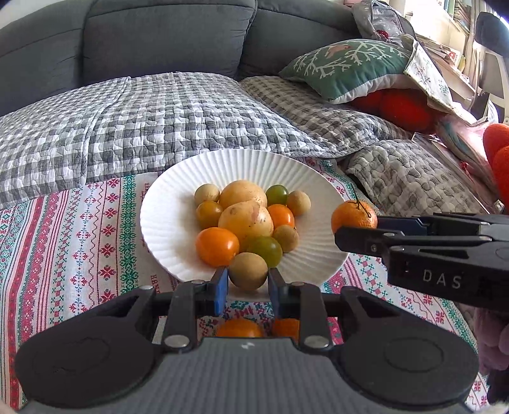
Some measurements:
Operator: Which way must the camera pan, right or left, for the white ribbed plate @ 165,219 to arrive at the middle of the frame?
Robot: left
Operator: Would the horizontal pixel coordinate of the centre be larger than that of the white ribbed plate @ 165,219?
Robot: yes
